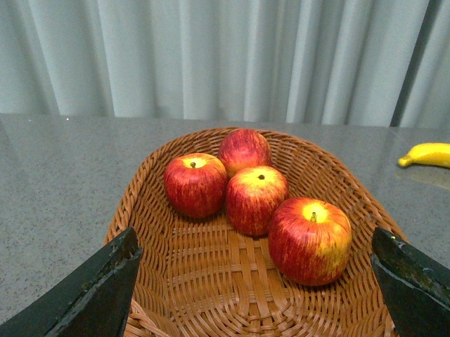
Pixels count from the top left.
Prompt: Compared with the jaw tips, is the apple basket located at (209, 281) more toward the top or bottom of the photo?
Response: The apple basket located at (209, 281) is nearer the bottom of the photo than the jaw tips.

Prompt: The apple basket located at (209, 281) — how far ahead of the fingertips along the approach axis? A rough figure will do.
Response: Still 9 cm.

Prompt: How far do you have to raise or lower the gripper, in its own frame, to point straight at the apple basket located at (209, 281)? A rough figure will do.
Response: Move 14 cm down.

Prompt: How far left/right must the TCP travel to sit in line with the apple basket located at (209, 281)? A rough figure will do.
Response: About 2 cm left, I think.

